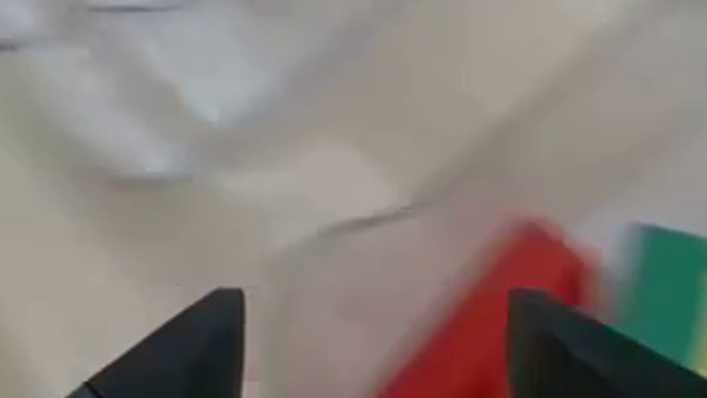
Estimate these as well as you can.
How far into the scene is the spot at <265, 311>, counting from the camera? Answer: About 272 millimeters.
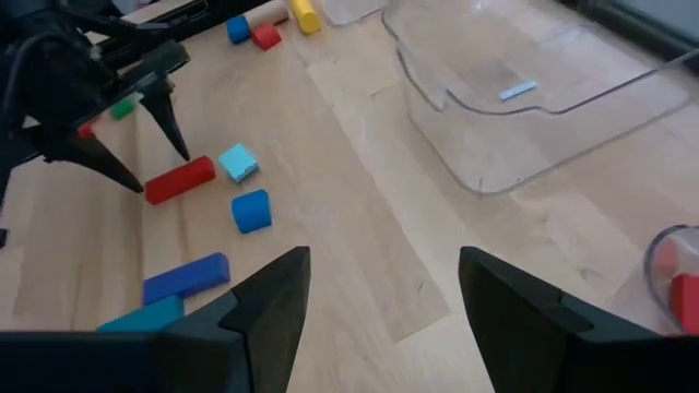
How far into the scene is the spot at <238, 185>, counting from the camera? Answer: About 373 millimeters.
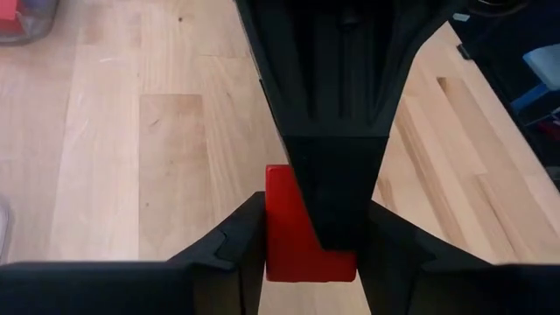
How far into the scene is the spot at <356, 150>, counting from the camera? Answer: About 72 millimeters.
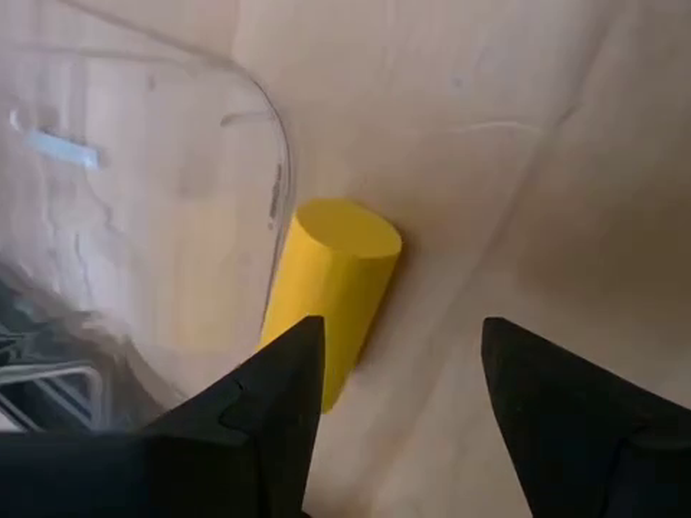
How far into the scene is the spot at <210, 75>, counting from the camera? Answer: About 144 millimeters.
